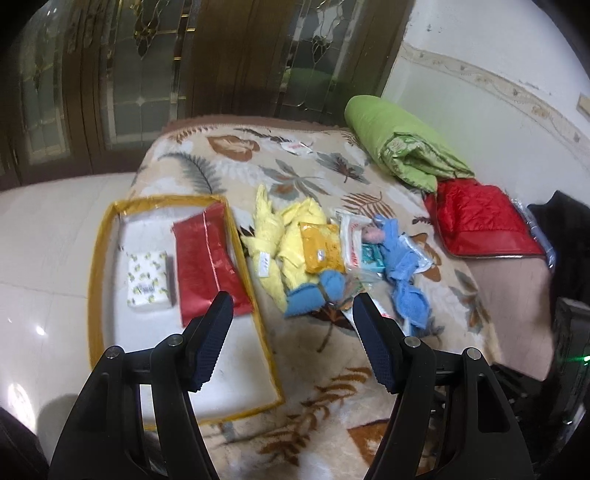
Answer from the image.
Operator: How far back from the lens is the red pouch located at x=202, y=262? (in cm) Use a full sentence.
Robot: In this image, the depth of the red pouch located at x=202, y=262 is roughly 25.8 cm.
Operator: Tell me the distance from the camera to the orange packet located at x=319, y=251. (in cm) Use a full sentence.
Robot: The range from the camera to the orange packet located at x=319, y=251 is 28.5 cm.
Operator: What is the depth value of the red quilted bag located at x=483, y=221? (in cm) Use a full sentence.
Robot: The distance from the camera to the red quilted bag located at x=483, y=221 comes out to 38.1 cm.
Operator: How far is the rolled blue cloth located at x=313, y=294 from where the picture was taken? (in cm) Use a full sentence.
Robot: Seen from the camera, the rolled blue cloth located at x=313, y=294 lies at a depth of 26.1 cm.
Operator: I want the one farther from the camera, the blue towel located at x=402, y=265 or the folded green quilt located at x=402, y=147. Use a full sentence.
Robot: Depth comparison of the blue towel located at x=402, y=265 and the folded green quilt located at x=402, y=147: the farther is the folded green quilt.
Operator: If I drew a straight line from the red quilted bag located at x=483, y=221 to the red pouch located at x=202, y=262, how long would it be? (in cm) Use a full sentence.
Robot: From the red quilted bag located at x=483, y=221 to the red pouch located at x=202, y=262 it is 56.2 cm.
Operator: What's the distance to the spot at pixel x=383, y=64 from the camera position? (in cm) Use a full sentence.
Robot: The spot at pixel x=383, y=64 is at a depth of 85.4 cm.
